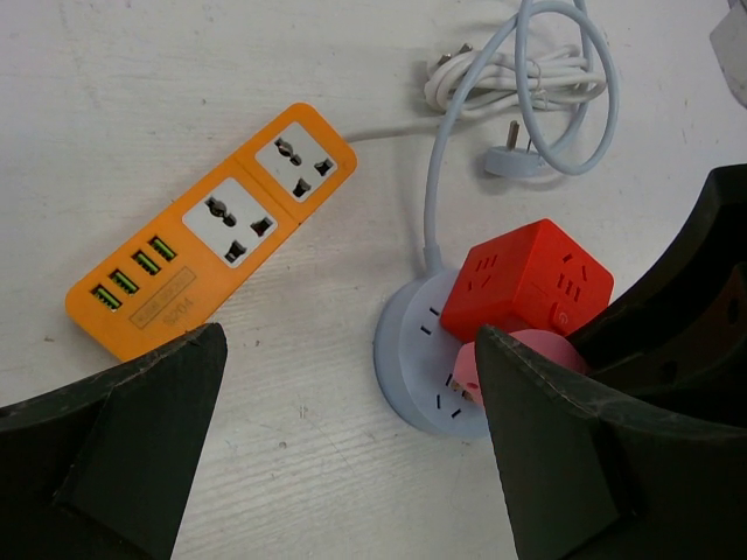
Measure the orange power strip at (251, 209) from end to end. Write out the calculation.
Actual size ≈ 15.7 cm
Edge pixels: (96, 338), (340, 136)
Apparent size = √((340 − 96)² + (338 − 136)²) = 317 px
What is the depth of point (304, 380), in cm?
25.5
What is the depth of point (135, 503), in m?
0.094
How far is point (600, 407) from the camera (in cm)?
7.9
